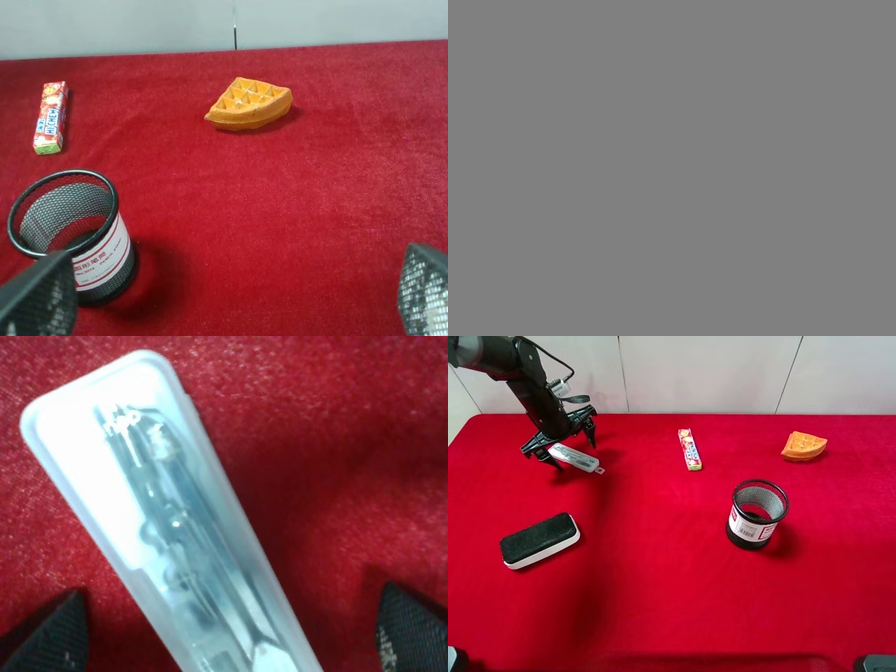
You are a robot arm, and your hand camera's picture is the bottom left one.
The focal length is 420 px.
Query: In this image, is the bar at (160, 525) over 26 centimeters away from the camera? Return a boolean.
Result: False
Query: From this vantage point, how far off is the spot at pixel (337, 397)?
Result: About 11.4 centimeters.
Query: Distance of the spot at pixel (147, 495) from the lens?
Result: About 10.3 centimeters.
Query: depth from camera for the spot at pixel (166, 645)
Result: About 12.8 centimeters.
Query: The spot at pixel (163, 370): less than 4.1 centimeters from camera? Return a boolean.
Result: False
